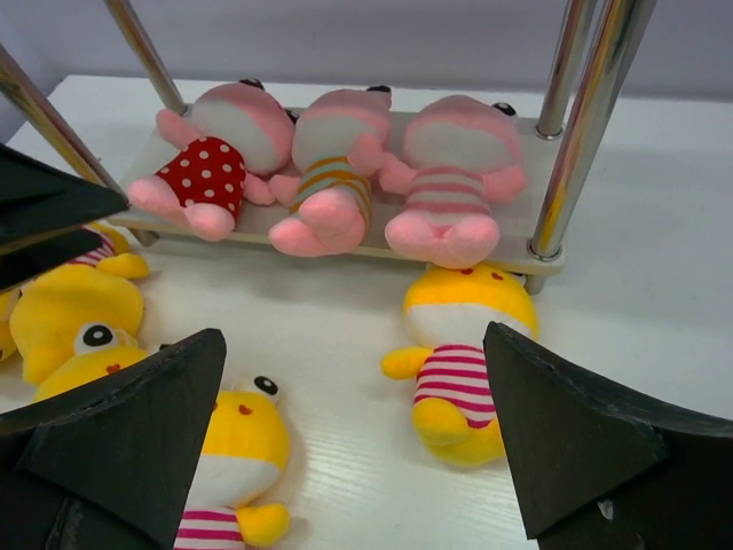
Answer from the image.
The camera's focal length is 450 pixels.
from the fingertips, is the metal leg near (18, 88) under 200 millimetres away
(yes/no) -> no
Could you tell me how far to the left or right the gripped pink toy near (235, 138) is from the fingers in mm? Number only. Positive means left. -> 123
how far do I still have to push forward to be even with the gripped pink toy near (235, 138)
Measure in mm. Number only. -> 306
